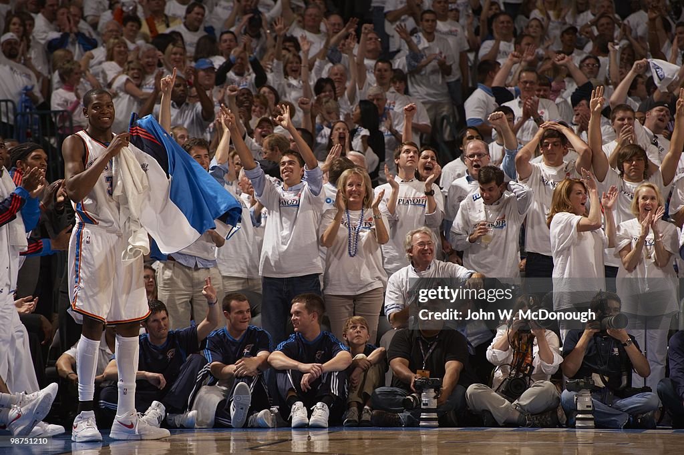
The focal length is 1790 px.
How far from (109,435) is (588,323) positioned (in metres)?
4.51

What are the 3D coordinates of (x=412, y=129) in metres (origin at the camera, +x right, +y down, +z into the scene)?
(0.95, -1.31, 24.06)

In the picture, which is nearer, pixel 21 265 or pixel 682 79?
pixel 21 265

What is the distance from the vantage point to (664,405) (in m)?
14.8

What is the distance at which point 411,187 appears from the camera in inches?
724

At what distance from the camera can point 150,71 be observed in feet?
82.6

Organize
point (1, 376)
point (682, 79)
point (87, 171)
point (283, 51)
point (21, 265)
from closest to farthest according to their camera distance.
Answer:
point (87, 171) < point (1, 376) < point (21, 265) < point (682, 79) < point (283, 51)

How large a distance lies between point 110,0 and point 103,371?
14.4m

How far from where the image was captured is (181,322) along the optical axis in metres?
17.6

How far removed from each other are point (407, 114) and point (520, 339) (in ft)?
15.0

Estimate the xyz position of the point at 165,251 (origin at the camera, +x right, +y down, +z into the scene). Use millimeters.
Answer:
(-1300, 174, 13180)

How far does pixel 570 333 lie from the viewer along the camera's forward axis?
1555cm

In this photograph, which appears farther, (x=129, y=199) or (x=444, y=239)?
(x=444, y=239)

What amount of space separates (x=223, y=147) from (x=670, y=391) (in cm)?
522

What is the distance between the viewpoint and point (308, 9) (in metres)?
28.1

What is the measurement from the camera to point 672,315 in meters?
16.3

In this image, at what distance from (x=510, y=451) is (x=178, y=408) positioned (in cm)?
519

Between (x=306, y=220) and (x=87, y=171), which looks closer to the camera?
(x=87, y=171)

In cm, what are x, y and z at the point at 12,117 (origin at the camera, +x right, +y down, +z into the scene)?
(-460, -153, 2498)

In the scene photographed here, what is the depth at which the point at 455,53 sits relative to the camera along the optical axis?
27.1 metres

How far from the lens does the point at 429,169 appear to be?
18547 mm

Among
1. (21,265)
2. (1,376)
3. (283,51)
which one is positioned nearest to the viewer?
(1,376)

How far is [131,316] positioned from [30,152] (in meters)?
4.01
